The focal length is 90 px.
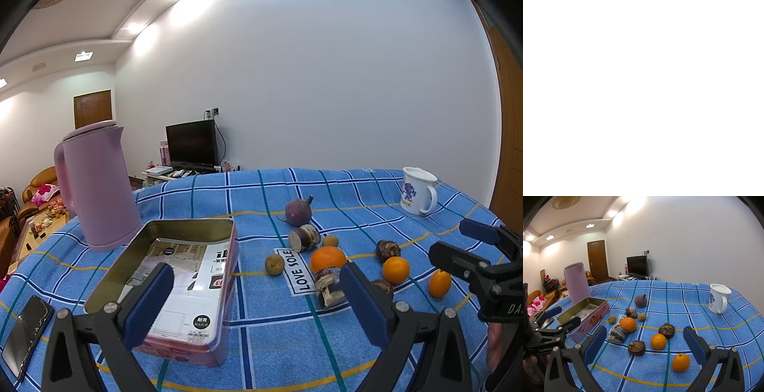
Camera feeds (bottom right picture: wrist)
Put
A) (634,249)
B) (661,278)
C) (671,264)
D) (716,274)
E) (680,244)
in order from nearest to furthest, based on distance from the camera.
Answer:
(716,274)
(680,244)
(671,264)
(661,278)
(634,249)

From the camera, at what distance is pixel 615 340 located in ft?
0.65

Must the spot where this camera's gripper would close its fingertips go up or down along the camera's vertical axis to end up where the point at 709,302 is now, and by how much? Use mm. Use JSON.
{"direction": "up", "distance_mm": 23}

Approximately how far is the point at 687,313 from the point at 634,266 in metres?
2.00

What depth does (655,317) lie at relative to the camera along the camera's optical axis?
302 millimetres

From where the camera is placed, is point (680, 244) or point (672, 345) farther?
point (680, 244)

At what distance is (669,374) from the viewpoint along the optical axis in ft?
0.43

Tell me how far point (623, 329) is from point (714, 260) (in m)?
1.29

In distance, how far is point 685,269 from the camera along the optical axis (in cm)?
128.4

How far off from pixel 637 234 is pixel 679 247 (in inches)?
46.90

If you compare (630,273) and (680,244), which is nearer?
(680,244)

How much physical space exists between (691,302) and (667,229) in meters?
1.49

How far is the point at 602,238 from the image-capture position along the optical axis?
340.9 cm

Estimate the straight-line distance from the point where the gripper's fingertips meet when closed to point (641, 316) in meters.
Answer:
0.16

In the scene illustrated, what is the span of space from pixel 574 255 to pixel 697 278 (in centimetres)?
461.8

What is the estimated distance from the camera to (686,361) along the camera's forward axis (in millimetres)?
126

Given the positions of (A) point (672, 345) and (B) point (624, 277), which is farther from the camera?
(B) point (624, 277)

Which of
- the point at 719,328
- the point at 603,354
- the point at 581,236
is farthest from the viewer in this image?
the point at 581,236

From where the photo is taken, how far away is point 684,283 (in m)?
0.43

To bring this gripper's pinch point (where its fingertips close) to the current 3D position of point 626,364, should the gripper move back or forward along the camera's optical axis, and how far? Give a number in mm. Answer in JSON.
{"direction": "forward", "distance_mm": 30}

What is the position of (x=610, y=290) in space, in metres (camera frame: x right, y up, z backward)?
(-0.185, 0.053, -0.480)

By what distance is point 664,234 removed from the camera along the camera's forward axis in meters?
1.30

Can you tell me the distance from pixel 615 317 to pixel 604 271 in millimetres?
4490

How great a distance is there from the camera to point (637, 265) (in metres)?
1.99

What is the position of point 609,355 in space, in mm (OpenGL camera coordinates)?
(-82, -130, -177)

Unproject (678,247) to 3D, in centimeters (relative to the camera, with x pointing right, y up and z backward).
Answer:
(53.1, 83.2, -121.8)

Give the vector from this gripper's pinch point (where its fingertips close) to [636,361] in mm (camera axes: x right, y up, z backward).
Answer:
(-18, -95, -36)
